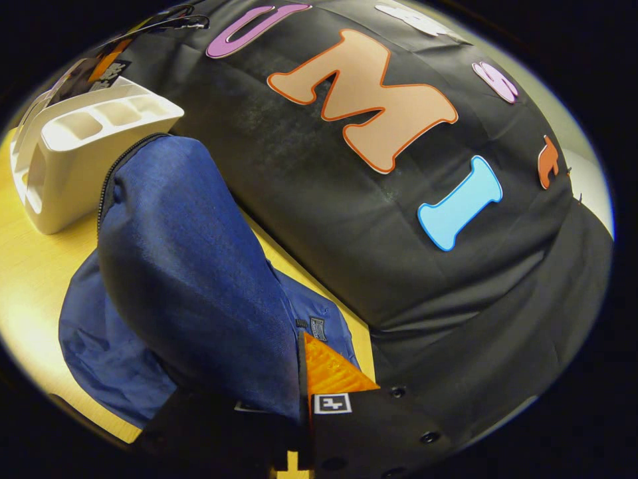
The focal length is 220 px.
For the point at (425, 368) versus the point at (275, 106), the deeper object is the point at (425, 368).
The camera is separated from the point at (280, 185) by 47.9 cm.
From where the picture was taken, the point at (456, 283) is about 54.7 cm away.
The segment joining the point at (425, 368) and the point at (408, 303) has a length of 36.9 cm.
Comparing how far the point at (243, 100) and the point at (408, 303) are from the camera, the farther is the point at (408, 303).
